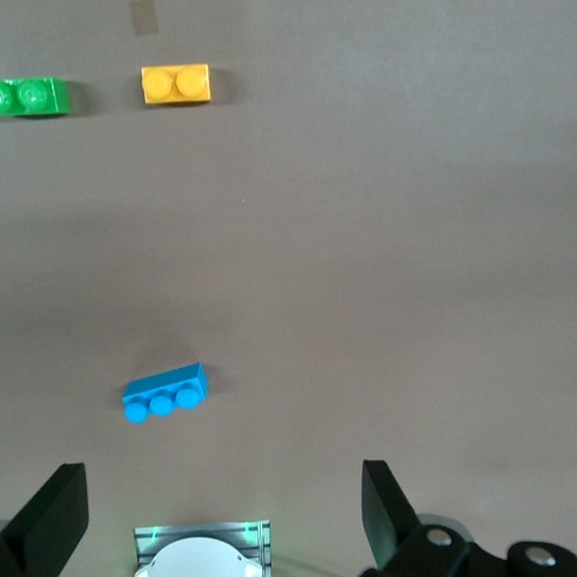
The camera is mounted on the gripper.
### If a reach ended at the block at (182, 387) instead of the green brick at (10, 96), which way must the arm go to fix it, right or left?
Left

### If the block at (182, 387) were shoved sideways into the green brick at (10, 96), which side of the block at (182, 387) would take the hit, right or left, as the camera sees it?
Left

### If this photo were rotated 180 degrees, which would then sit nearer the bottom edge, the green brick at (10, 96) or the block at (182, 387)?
The green brick

